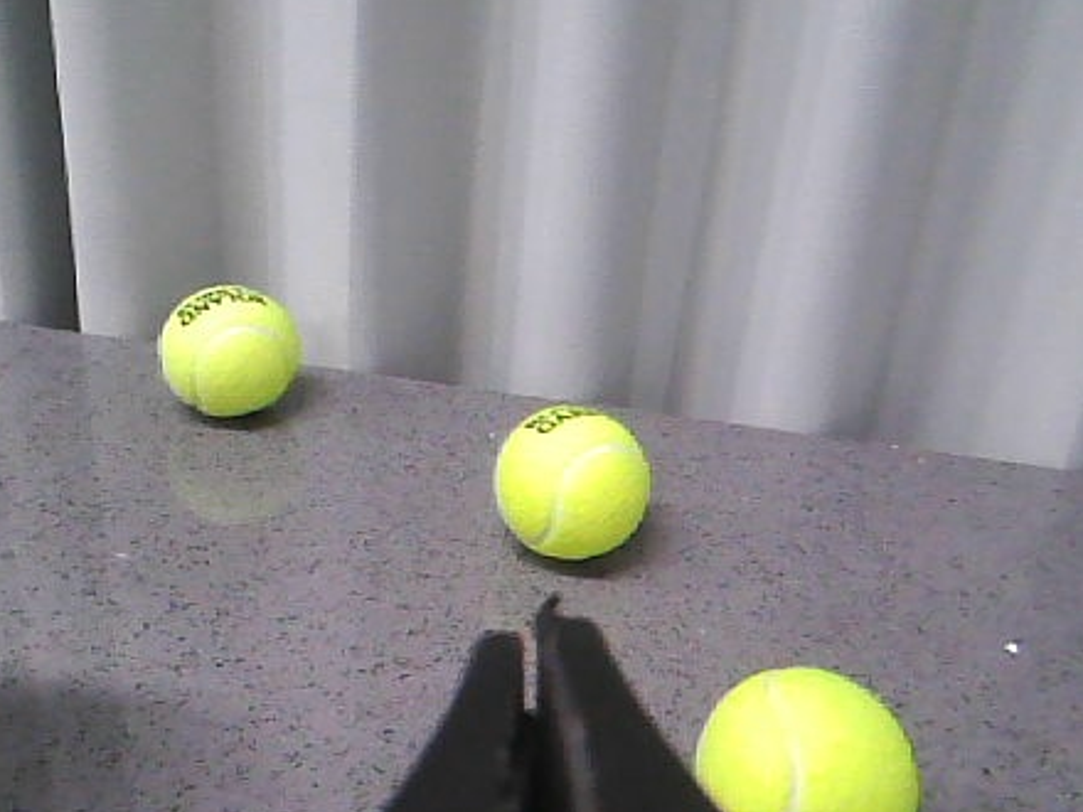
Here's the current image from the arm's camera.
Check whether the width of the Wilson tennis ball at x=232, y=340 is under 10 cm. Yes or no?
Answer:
yes
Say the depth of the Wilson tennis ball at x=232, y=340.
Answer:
59.1 cm
